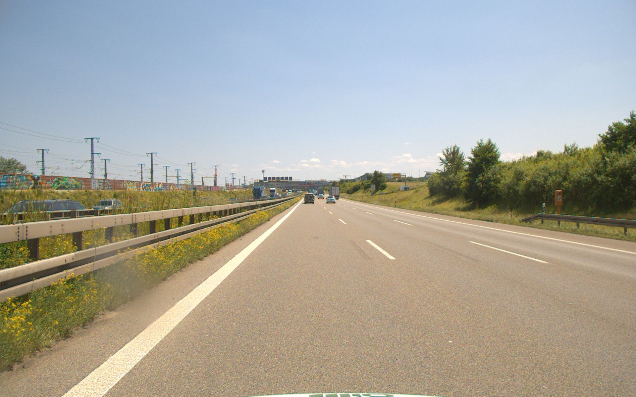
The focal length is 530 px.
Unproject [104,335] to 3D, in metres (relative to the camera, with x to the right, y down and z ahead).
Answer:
(-2.36, 1.44, 5.76)

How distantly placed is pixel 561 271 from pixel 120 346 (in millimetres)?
9129

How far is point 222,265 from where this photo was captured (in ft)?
38.3

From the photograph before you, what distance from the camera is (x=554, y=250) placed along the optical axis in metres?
15.8

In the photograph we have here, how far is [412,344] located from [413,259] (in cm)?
766

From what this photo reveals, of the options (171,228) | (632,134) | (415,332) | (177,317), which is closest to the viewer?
(415,332)

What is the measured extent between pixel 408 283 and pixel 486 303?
185cm

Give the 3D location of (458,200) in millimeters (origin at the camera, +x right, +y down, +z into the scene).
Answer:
(18088, 628, 71360)

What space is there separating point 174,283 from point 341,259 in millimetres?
4884

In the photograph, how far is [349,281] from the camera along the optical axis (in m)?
9.70

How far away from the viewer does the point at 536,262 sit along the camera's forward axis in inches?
505

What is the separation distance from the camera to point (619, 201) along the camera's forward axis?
3910 centimetres

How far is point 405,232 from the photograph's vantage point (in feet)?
75.6

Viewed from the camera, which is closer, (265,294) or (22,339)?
(22,339)

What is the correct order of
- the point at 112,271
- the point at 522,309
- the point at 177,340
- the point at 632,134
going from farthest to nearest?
the point at 632,134, the point at 112,271, the point at 522,309, the point at 177,340

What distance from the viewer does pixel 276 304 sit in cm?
751

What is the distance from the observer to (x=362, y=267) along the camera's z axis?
1161cm

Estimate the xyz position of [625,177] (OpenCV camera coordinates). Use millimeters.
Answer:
(20967, -1209, 37152)

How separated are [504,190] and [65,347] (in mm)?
53363

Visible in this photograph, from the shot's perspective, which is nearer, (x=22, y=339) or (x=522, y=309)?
(x=22, y=339)

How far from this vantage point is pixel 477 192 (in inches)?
2421

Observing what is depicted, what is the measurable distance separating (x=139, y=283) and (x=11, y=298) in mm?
2594

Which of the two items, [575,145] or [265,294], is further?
[575,145]
